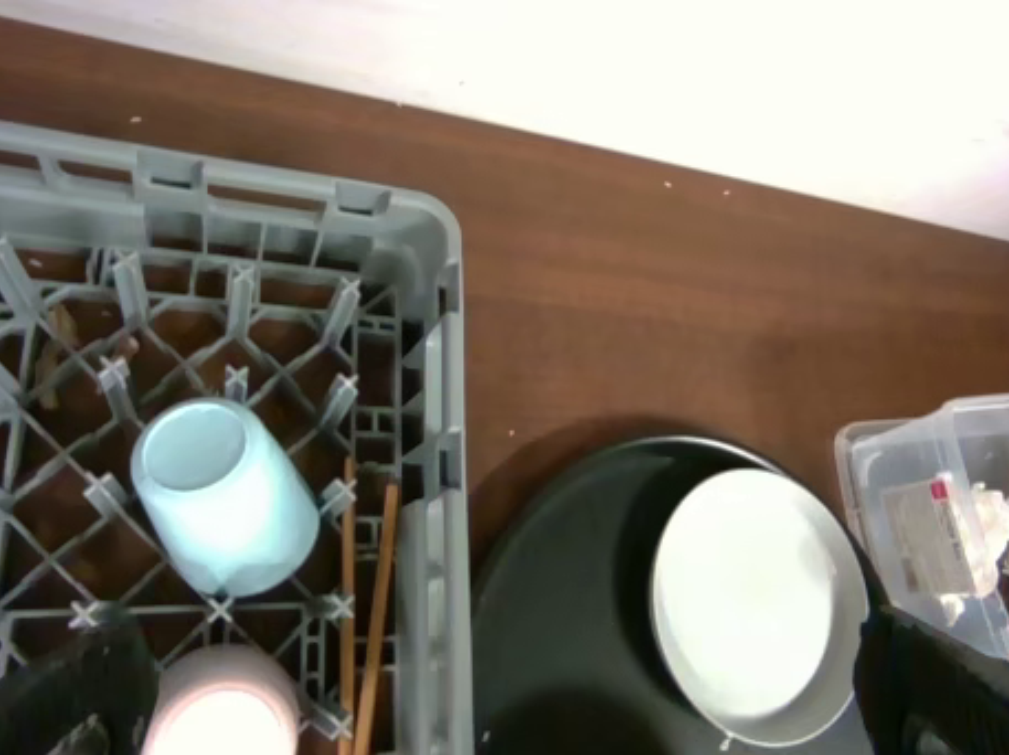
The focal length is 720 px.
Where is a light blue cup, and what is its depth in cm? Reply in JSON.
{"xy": [221, 486], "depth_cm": 30.0}
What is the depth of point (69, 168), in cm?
37.1
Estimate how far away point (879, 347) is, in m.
0.659
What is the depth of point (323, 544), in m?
0.414
